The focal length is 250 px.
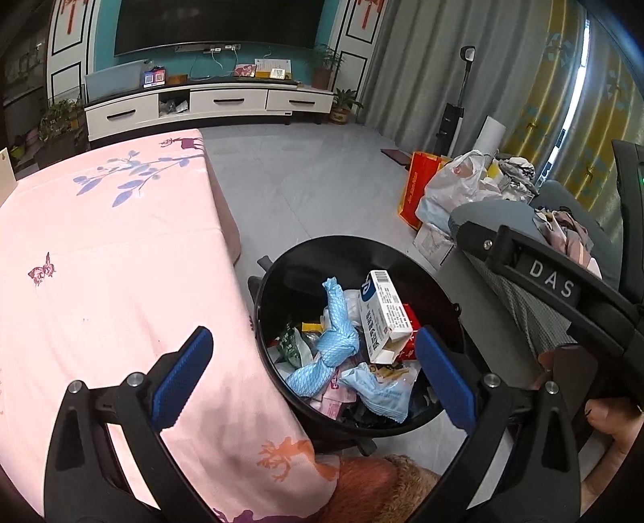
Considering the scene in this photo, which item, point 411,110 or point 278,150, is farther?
point 411,110

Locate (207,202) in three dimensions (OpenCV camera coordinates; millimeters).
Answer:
(-139, -74, 299)

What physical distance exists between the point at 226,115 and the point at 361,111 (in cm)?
144.3

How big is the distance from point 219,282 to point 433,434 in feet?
2.15

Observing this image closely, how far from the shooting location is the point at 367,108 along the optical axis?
7.360 feet

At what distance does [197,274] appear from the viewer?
0.728ft

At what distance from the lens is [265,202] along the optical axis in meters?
1.02

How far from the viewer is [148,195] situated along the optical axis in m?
0.29

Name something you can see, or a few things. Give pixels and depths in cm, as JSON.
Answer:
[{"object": "black bin", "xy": [281, 278], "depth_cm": 25.4}, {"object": "white box", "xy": [382, 314], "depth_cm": 22.2}, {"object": "pink table", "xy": [112, 250], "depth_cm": 21.3}]

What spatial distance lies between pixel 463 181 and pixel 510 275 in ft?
2.68

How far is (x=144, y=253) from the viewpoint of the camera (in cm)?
22.2

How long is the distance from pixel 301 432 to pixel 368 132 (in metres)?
2.51

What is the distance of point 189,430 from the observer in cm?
12.6

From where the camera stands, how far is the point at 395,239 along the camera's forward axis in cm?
102.5

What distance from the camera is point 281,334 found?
281mm

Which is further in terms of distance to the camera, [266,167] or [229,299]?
[266,167]

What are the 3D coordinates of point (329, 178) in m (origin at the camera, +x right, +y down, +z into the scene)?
(0.087, -0.442, 1.299)

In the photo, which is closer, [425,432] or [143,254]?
[143,254]
